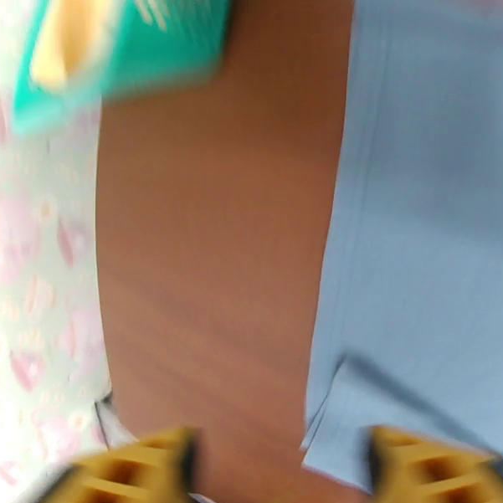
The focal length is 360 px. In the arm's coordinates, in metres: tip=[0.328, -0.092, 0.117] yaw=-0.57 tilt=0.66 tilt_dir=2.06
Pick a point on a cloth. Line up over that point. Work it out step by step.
Cloth: at (478, 273)
Where the gripper would land: (402, 327)
Gap right in the image ≈ 0.037 m
Gap up in the image ≈ 0.033 m
Image right, in the arm's axes = (cos(yaw), sin(yaw)) = (cos(-0.57), sin(-0.57)) = (0.842, -0.540)
Image up, in the arm's axes = (-sin(yaw), cos(yaw)) = (0.540, 0.842)
Move = gap right × image right + gap up × image up = 0.037 × (0.842, -0.540) + 0.033 × (0.540, 0.842) = (0.049, 0.008) m
New position = tip + move = (0.328, -0.092) + (0.049, 0.008) = (0.377, -0.084) m
Length of the move = √(0.049² + 0.008²) = 0.050 m
Lined up before the move (within 0.02 m)? 0.050 ≥ 0.02, so no
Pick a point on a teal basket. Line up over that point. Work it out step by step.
Teal basket: at (176, 44)
Where the gripper would land: (402, 327)
Gap right in the image ≈ -0.115 m
Gap up in the image ≈ 0.159 m
Image right, in the arm's axes = (cos(yaw), sin(yaw)) = (cos(-0.57), sin(-0.57)) = (0.842, -0.540)
Image up, in the arm's axes = (-sin(yaw), cos(yaw)) = (0.540, 0.842)
Move = gap right × image right + gap up × image up = -0.115 × (0.842, -0.540) + 0.159 × (0.540, 0.842) = (-0.011, 0.196) m
New position = tip + move = (0.328, -0.092) + (-0.011, 0.196) = (0.317, 0.104) m
Length of the move = √((-0.011)² + 0.196²) = 0.196 m
Lined up before the move (within 0.02 m)? 0.196 ≥ 0.02, so no
